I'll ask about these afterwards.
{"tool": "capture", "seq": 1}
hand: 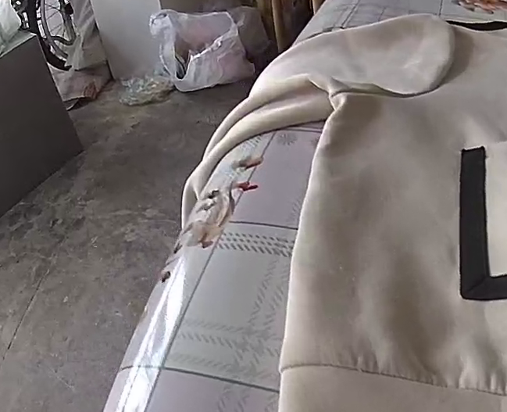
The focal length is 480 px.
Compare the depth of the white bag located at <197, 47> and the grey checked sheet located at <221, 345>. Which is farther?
The white bag is more distant.
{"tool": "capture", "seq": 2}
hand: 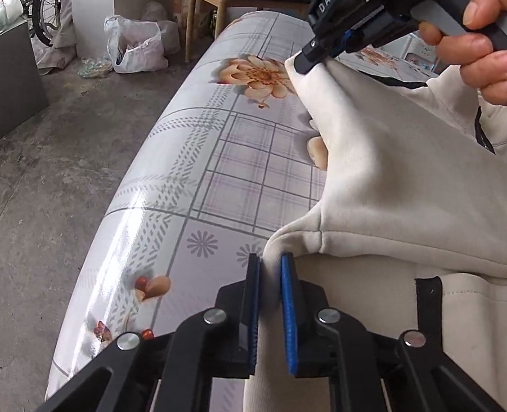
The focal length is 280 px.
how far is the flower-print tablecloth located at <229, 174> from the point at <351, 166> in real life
They're about 7cm apart.
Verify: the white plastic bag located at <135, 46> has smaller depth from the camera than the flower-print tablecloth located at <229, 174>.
No
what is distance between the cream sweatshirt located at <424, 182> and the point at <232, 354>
Roughly 17cm.
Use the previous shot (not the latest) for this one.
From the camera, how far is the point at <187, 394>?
Somewhere near 21cm.
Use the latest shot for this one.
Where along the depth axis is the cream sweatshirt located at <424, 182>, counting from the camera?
Estimated at 17cm.
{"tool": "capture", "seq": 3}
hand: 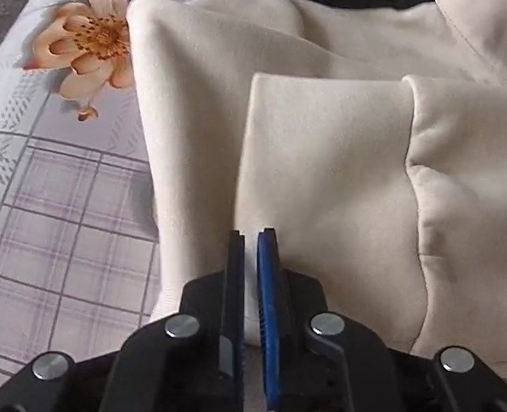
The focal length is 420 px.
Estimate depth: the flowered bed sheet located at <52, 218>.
That's 15cm.
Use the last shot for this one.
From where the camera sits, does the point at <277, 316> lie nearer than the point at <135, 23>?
Yes
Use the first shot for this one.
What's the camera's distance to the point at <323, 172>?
The depth is 29cm.
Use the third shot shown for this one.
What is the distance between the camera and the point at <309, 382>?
I'd say 7cm.
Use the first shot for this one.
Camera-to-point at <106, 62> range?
171cm from the camera.
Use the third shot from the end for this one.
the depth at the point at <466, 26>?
Maybe 46cm.
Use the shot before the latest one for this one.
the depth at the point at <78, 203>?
That's 67cm.
